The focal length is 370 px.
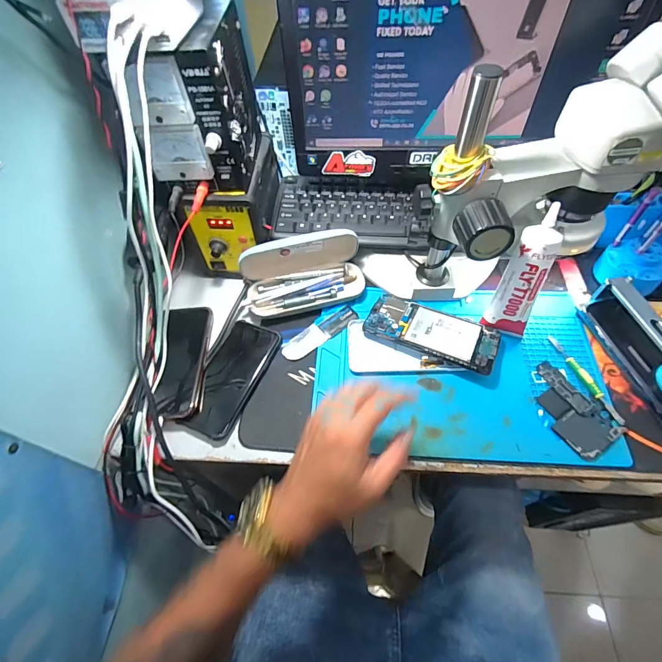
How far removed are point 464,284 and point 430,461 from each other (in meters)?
0.251

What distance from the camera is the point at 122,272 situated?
0.438 m

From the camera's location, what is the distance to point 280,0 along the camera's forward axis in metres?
0.375

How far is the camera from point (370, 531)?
103.6 centimetres

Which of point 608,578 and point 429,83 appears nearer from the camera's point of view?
point 429,83

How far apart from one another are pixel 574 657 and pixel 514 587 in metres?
0.687

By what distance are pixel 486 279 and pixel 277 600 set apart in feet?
1.681

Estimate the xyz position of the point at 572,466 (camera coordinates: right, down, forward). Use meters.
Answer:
(0.254, 0.142, 0.390)

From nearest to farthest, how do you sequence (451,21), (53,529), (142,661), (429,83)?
1. (142,661)
2. (53,529)
3. (451,21)
4. (429,83)

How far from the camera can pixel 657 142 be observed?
12.42 inches

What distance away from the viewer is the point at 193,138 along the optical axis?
1.262 feet

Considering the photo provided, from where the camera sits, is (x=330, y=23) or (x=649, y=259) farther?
(x=649, y=259)

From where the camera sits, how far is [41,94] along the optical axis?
323 millimetres

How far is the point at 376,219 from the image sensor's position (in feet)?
1.727

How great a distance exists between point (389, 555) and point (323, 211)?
0.882 meters

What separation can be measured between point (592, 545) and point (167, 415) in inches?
44.30

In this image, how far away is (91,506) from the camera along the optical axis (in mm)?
393

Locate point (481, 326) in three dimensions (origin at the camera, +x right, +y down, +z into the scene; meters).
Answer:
(0.190, -0.005, 0.466)

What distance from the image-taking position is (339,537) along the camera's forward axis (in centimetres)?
58.0

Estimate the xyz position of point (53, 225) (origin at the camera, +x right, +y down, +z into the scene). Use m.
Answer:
(-0.261, -0.099, 0.349)

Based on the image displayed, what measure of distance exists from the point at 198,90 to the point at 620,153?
15.31 inches

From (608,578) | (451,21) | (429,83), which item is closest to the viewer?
(451,21)

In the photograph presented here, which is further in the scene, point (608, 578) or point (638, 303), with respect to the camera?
point (608, 578)
